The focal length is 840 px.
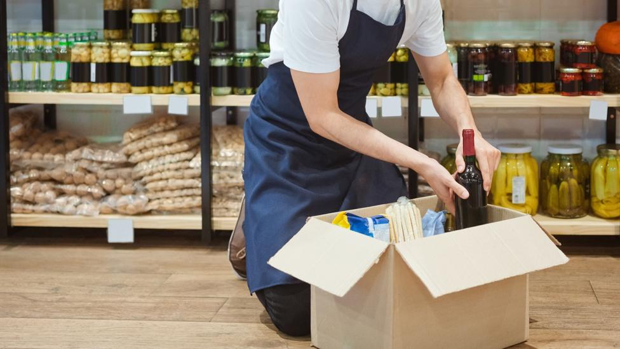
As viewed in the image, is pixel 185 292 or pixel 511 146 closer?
pixel 185 292

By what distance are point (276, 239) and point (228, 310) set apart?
39cm

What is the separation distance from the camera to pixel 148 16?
11.0 ft

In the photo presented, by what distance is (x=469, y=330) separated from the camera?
2041mm

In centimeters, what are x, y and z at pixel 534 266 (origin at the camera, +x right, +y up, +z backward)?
(53, -22, -198)

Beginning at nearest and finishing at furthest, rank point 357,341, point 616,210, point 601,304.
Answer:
point 357,341 → point 601,304 → point 616,210

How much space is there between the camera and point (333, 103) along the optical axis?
2.23 metres

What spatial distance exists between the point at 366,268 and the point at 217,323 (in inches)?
31.3

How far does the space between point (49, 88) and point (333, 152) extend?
1.52 meters

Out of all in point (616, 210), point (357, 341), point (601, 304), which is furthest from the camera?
point (616, 210)

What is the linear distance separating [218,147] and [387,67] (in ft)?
2.47

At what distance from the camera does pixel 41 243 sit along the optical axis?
352 cm

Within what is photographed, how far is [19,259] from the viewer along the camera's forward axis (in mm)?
3266

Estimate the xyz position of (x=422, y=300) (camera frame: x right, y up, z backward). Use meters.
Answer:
(0.26, -0.29, -1.95)

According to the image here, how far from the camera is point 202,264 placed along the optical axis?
3.17 metres

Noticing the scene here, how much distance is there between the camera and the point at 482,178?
210 centimetres

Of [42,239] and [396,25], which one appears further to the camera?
[42,239]

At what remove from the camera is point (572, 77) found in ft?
10.5

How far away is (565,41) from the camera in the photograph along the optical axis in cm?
334

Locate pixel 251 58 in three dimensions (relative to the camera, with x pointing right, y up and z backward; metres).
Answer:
(-0.23, 0.46, -3.31)

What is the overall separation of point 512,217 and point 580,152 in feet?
4.25

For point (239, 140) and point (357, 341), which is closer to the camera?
point (357, 341)

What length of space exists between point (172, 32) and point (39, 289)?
1166 mm
